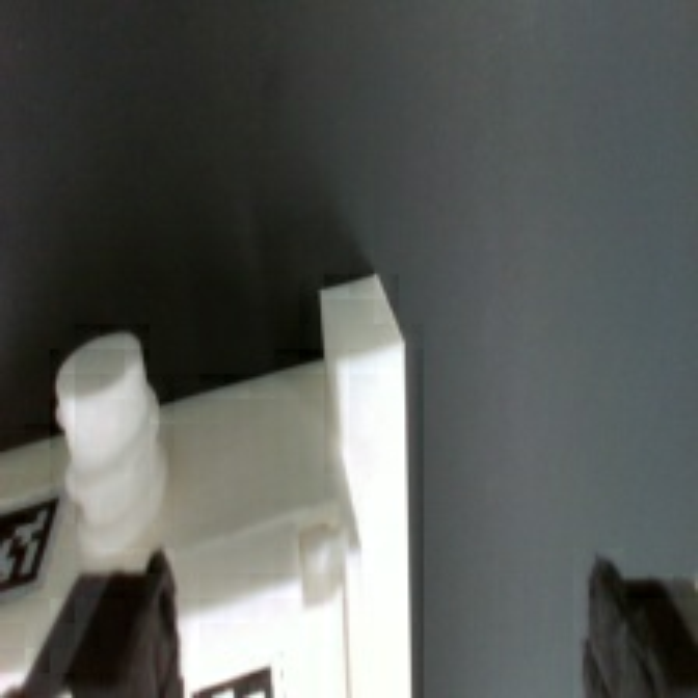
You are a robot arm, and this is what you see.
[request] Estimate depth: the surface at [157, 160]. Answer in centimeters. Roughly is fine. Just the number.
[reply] 14
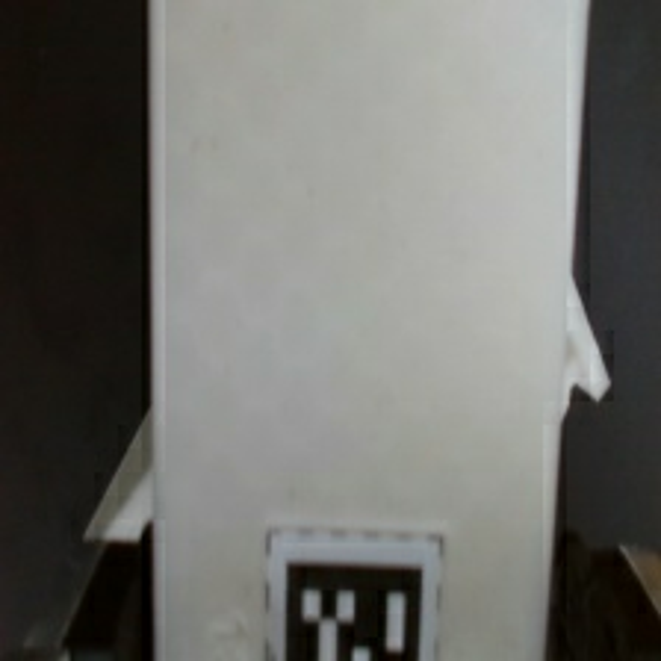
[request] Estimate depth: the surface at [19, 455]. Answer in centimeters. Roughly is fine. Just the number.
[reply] 23
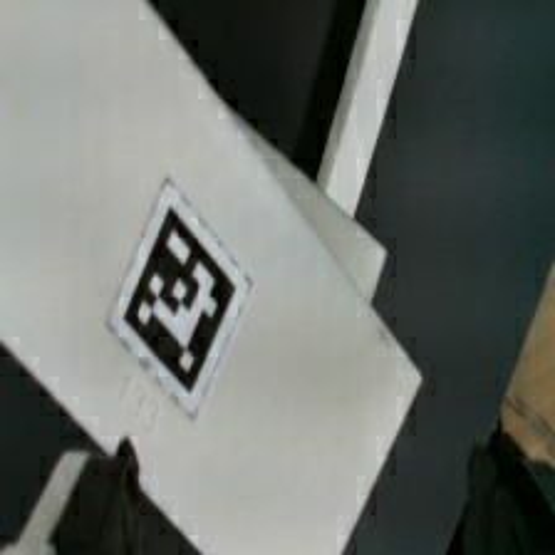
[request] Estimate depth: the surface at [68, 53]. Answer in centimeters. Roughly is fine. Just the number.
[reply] 9
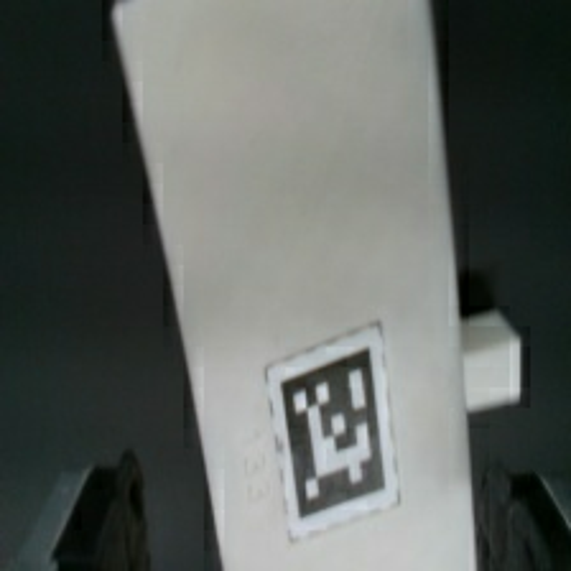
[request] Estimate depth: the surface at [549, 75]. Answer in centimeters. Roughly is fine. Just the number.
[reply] 25
